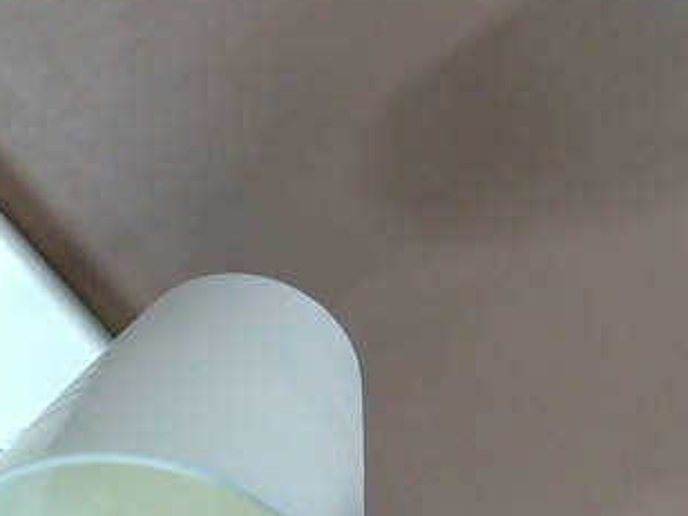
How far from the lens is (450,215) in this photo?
275mm

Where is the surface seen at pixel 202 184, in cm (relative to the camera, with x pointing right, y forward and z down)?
(-4.5, 28.4, -2.4)

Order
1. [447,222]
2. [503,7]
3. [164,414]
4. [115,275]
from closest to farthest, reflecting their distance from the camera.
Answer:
1. [164,414]
2. [503,7]
3. [447,222]
4. [115,275]

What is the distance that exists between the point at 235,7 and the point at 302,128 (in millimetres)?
41

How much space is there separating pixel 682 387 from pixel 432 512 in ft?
0.35

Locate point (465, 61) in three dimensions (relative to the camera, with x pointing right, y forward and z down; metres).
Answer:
(0.036, 0.252, -0.058)

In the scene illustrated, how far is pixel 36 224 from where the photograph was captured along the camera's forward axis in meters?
0.30

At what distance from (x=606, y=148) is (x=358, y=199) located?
7.9 centimetres

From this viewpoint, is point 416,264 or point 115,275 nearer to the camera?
point 416,264

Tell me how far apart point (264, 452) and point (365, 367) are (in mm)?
171

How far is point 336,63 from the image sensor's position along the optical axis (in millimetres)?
259

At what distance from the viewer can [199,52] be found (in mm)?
264

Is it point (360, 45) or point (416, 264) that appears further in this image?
point (416, 264)

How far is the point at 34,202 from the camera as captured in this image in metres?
0.30

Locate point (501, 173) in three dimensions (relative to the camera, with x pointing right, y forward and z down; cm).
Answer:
(4.9, 26.6, -2.6)

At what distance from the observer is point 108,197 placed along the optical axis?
0.957ft

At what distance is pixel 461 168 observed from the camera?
26.7cm

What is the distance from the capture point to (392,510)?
334mm

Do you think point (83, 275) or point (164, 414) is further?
point (83, 275)

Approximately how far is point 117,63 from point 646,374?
20.0cm

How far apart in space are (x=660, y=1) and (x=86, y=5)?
0.17 metres

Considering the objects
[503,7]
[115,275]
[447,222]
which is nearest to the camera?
[503,7]

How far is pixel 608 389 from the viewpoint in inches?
11.60
